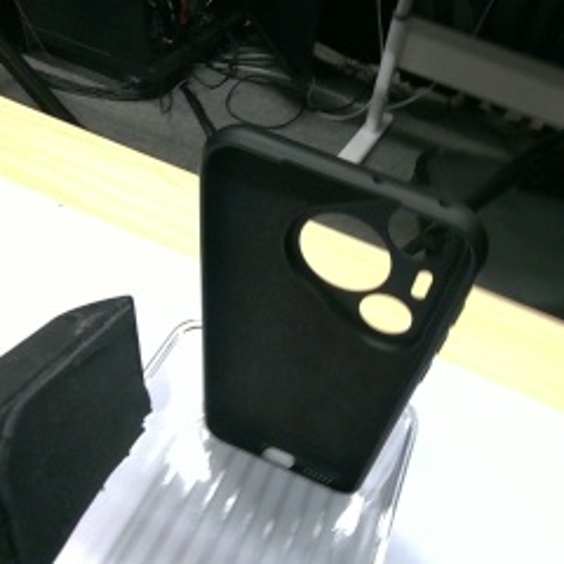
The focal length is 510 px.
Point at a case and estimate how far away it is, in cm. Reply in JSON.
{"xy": [313, 370], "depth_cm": 18.2}
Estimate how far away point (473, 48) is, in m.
1.392
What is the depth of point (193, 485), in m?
0.228
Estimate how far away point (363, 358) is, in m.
0.169
